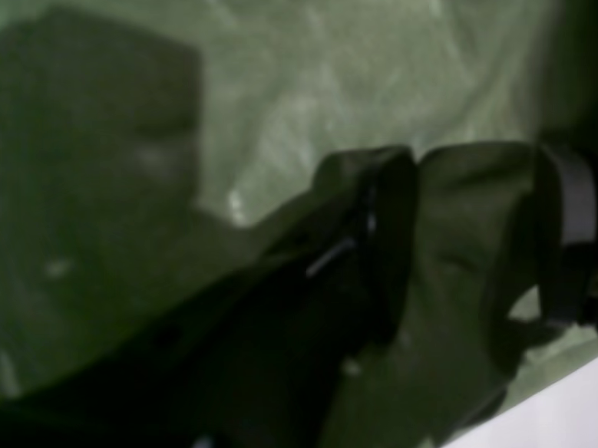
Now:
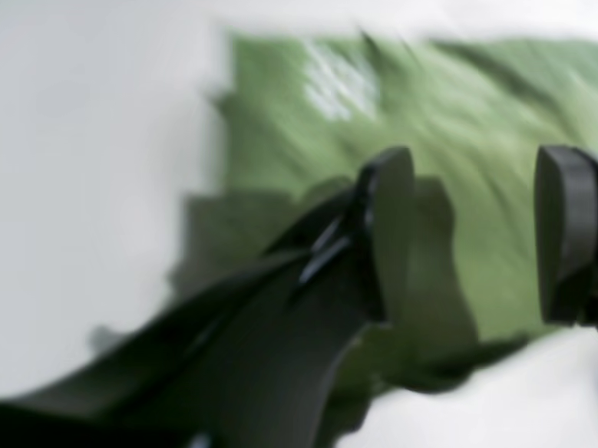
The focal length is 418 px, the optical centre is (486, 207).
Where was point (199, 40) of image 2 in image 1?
out of view
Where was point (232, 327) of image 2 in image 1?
on the gripper
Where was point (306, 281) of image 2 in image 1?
on the gripper
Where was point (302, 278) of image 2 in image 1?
on the gripper
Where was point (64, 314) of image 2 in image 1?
out of view
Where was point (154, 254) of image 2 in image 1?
out of view
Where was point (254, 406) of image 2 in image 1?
on the gripper
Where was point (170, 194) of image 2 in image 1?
out of view
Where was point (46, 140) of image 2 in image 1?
out of view
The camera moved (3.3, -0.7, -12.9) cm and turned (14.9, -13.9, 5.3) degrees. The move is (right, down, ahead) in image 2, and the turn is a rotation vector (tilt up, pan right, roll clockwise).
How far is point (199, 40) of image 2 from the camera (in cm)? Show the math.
Same point in image 1: out of view, so can't triangulate
Depth ≈ 23.5 cm
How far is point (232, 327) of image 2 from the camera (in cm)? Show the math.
Same point in image 1: it moves with the camera, so can't triangulate
Depth ≈ 6.0 cm
